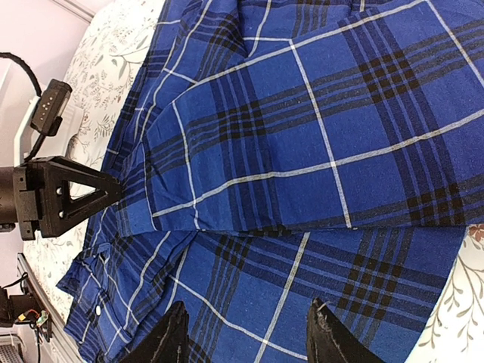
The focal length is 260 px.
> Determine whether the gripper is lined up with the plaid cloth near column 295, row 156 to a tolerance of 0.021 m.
no
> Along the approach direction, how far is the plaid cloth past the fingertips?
About 0.112 m along the axis.
